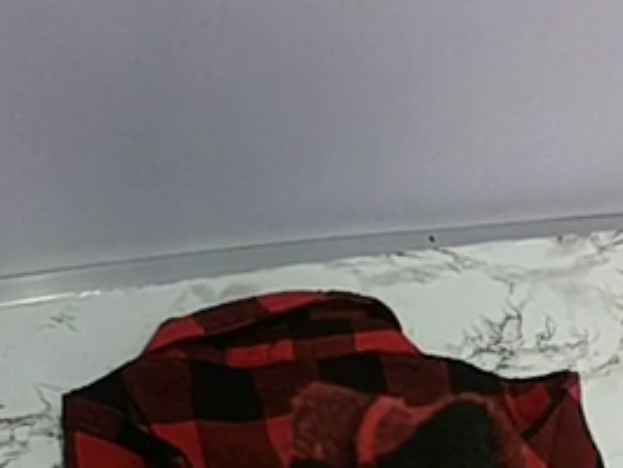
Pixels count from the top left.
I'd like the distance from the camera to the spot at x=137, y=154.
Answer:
44.2cm.
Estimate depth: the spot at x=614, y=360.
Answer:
54.2cm.
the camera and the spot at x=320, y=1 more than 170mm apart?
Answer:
Yep.
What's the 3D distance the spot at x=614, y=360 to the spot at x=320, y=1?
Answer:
33.2cm.
